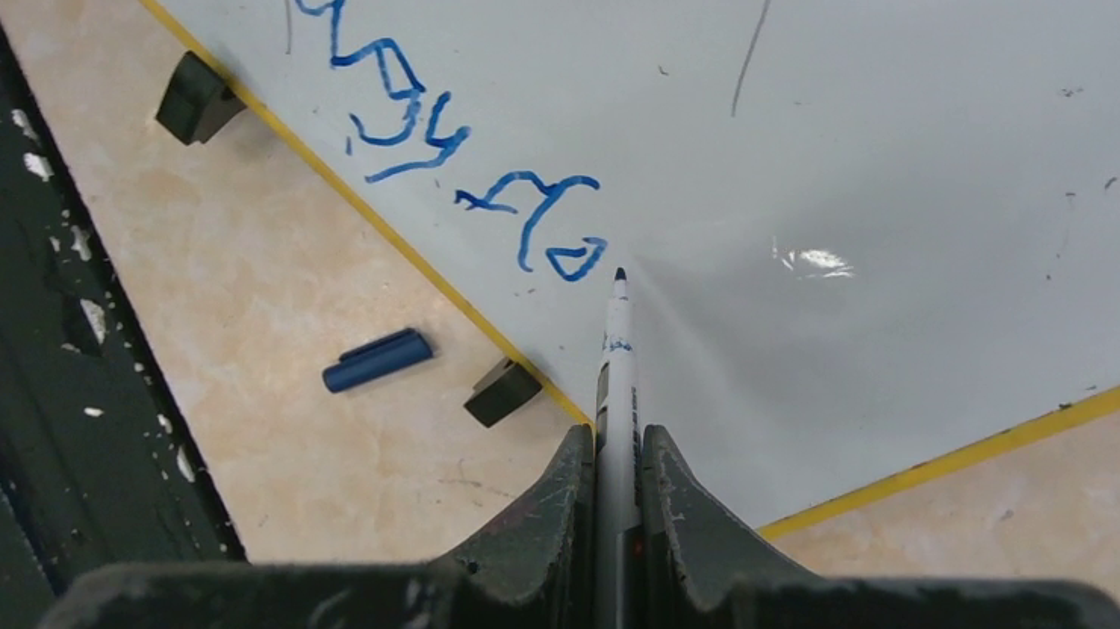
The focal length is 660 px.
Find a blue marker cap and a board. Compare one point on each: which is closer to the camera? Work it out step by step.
Blue marker cap: pixel (394, 351), depth ~ 25.2 cm
Board: pixel (924, 189), depth ~ 14.3 cm
Depths: 14.3 < 25.2
Closer: board
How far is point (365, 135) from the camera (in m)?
0.210
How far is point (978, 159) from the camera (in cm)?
13.5
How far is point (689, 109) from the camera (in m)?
0.157
